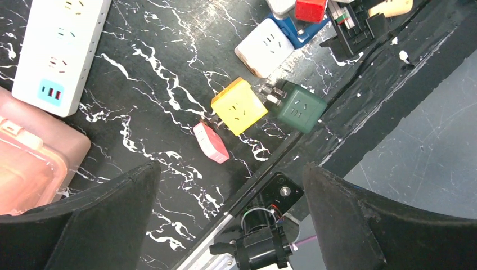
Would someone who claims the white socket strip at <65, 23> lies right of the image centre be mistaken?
Yes.
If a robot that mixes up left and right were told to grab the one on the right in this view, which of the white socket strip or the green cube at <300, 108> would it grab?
The white socket strip.
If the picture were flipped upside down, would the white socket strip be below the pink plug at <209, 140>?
Yes.
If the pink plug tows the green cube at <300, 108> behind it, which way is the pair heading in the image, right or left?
Left.
